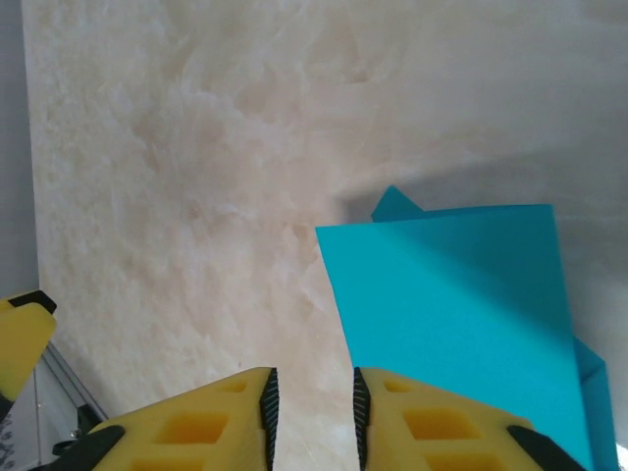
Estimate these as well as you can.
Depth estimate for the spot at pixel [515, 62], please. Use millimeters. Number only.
123
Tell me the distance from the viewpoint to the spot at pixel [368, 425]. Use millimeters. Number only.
80
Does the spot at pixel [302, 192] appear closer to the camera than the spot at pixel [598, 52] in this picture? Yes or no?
No.
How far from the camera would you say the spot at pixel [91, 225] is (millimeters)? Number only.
376
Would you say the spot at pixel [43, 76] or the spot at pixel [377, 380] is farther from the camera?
spot at pixel [43, 76]
